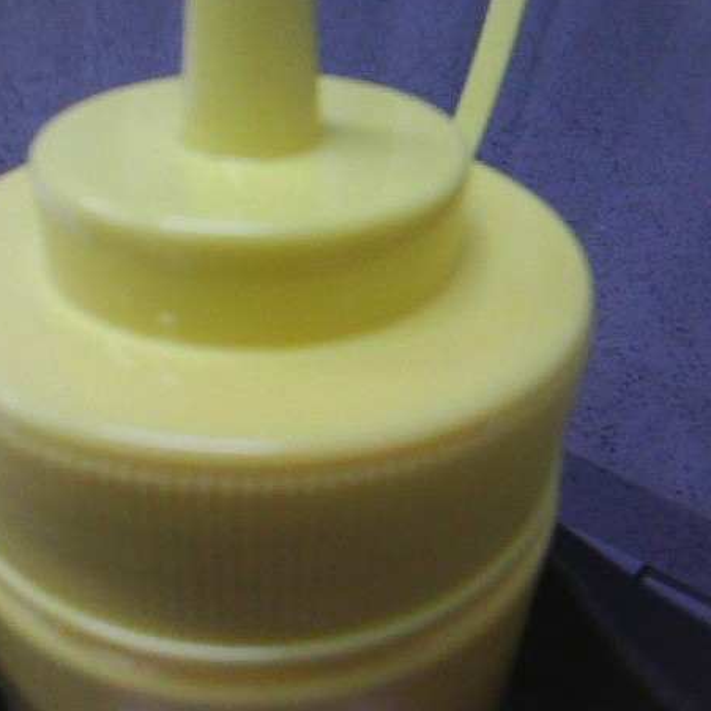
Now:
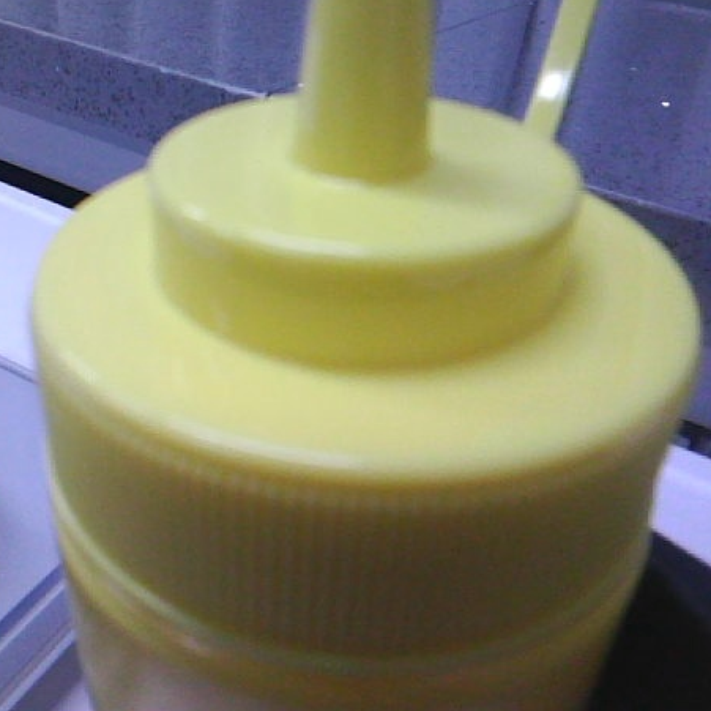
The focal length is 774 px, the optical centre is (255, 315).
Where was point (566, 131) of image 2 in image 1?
hidden
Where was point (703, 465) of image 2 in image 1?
hidden
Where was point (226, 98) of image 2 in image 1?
hidden
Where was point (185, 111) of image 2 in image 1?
hidden
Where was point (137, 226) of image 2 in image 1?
moved
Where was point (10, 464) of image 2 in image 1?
out of view
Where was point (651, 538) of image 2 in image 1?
on the gripper
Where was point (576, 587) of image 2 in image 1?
on the gripper
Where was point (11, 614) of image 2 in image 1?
out of view
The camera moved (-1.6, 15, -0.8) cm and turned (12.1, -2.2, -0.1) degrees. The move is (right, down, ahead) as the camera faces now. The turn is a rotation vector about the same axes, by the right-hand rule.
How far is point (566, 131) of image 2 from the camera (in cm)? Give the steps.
In image 1: hidden, so can't triangulate
Estimated depth: about 35.6 cm
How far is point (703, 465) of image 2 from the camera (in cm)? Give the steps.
In image 1: hidden, so can't triangulate
Estimated depth: about 31.3 cm
